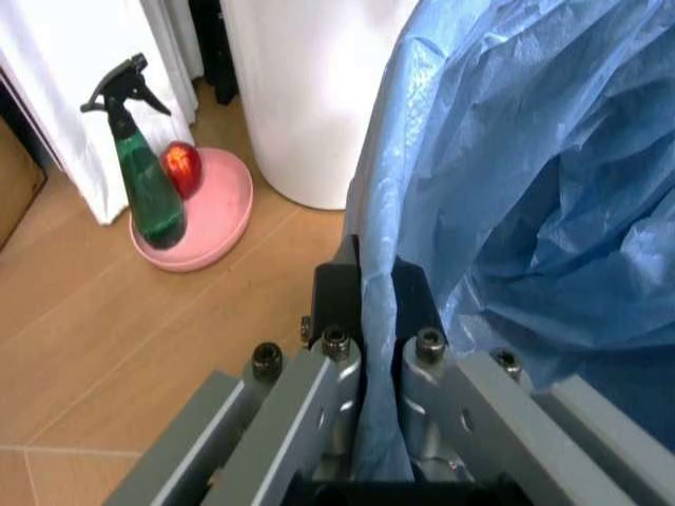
Q: For this image, is pixel x=548, y=179 less than 39 cm away from the camera?
A: Yep.
Q: What's the camera depth reading for pixel x=392, y=399? Report lengths in centimetres. Leave out the unit.
A: 9.3
Q: Pixel x=90, y=425 closer than 20 cm to the lens?
A: Nope.
Q: Less than 100 cm from the camera: is that where pixel x=22, y=325 is?
A: Yep.
Q: Tell me the distance from the viewpoint to pixel x=591, y=347. Report lengths in centimetres. Leave out the unit.
A: 23.2
Q: Is the camera more than 70 cm away from pixel x=304, y=92?
A: Nope.
